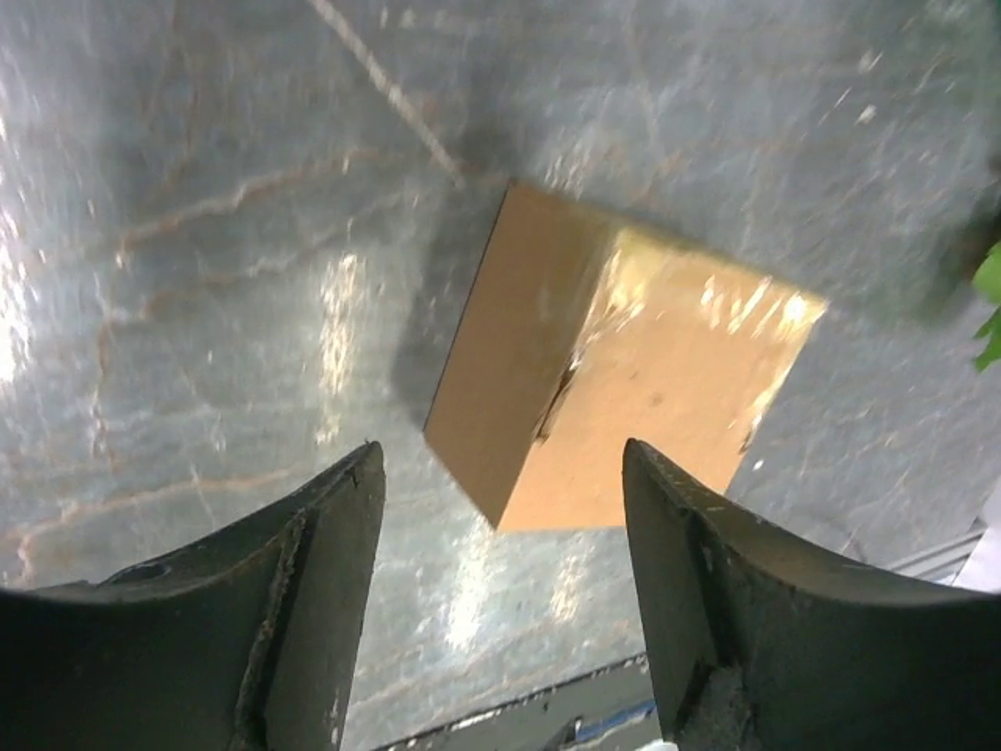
Operator: What's the range from the camera to the box seen at [610, 332]?
Robot: 180 millimeters
Operator: Tell me if the box seen at [610, 332] would slide into a 66 millimeters opening without touching the sides. Yes or no?
Robot: no
